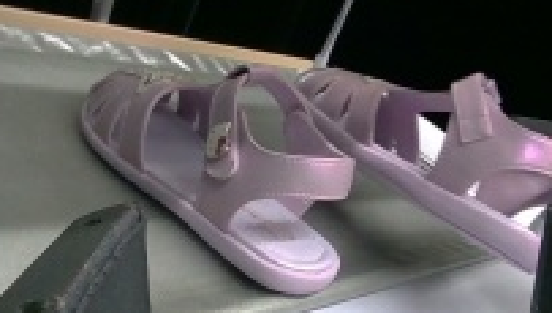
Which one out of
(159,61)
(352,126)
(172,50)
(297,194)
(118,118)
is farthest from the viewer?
(172,50)

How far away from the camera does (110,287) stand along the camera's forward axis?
8.3 centimetres

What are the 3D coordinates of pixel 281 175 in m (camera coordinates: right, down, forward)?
(0.002, 0.008, 0.242)

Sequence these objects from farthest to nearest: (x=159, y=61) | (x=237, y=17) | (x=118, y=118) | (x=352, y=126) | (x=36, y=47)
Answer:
(x=237, y=17) → (x=159, y=61) → (x=36, y=47) → (x=352, y=126) → (x=118, y=118)

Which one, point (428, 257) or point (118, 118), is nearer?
point (118, 118)

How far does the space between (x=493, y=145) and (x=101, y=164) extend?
0.190 meters

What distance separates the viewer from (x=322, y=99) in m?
0.350

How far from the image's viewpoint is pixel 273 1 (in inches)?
71.34

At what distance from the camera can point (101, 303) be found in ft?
0.264

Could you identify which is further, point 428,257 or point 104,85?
point 428,257

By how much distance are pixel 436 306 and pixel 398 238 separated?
5.7 cm

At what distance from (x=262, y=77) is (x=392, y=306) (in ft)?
0.434

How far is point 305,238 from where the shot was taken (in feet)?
0.902

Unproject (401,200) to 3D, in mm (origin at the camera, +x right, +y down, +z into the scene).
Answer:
(88, 31, 414)

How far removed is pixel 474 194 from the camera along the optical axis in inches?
10.98

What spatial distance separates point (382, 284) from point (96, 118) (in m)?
0.172

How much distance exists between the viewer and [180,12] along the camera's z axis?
1949 millimetres

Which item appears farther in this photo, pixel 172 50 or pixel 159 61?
pixel 172 50

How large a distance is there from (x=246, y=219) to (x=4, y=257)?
101 mm

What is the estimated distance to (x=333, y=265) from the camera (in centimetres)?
26.4

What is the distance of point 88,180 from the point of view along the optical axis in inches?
11.18

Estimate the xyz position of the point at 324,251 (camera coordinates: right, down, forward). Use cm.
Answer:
(2.3, 4.4, 27.1)

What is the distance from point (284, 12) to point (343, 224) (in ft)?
4.976
